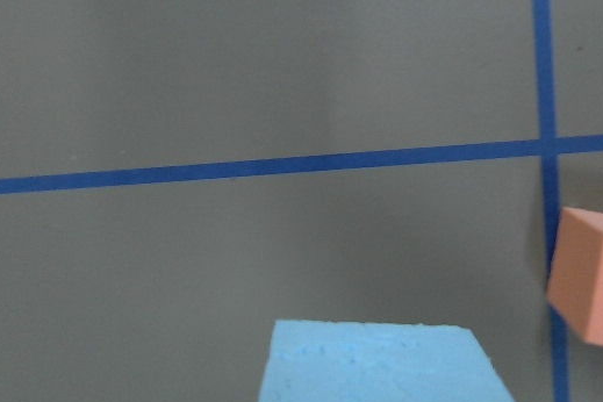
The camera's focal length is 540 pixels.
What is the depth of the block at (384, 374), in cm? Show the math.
Real size ~ 4.7 cm
Edges: (265, 374), (495, 374)
Apparent size = 495 - 265 = 230 px
Depth = focal length * real size / apparent size = 540 * 4.7 / 230 = 11.0 cm
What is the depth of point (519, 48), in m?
0.32
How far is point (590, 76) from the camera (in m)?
0.31
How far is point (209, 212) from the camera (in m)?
0.34
